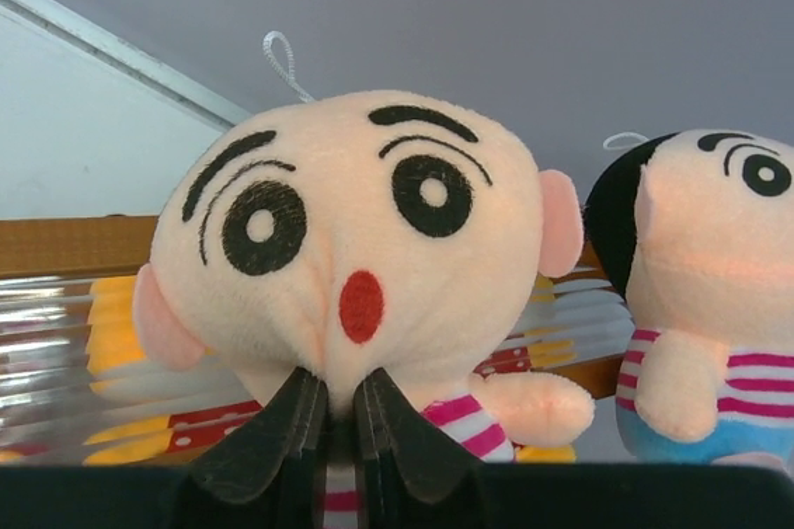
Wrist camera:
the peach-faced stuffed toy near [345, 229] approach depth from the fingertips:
0.009 m
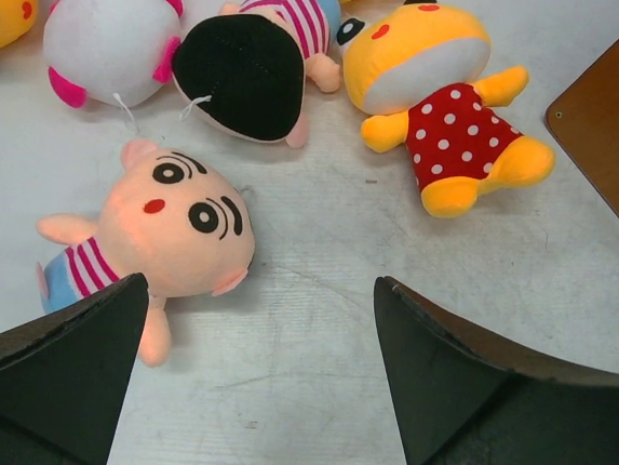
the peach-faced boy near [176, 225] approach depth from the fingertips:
0.099 m
